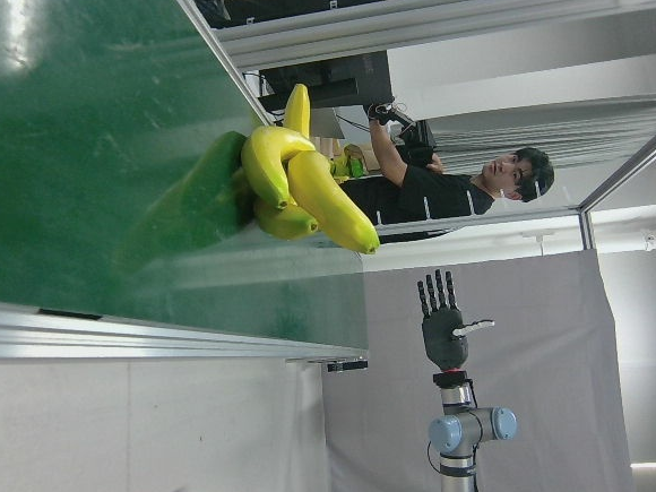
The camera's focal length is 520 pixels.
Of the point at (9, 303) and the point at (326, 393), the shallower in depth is the point at (9, 303).
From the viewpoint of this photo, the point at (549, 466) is 158 centimeters away.
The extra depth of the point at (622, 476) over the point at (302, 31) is 88 centimeters.
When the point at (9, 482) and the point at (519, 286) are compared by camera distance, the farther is the point at (519, 286).
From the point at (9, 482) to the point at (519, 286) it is 154 centimeters.
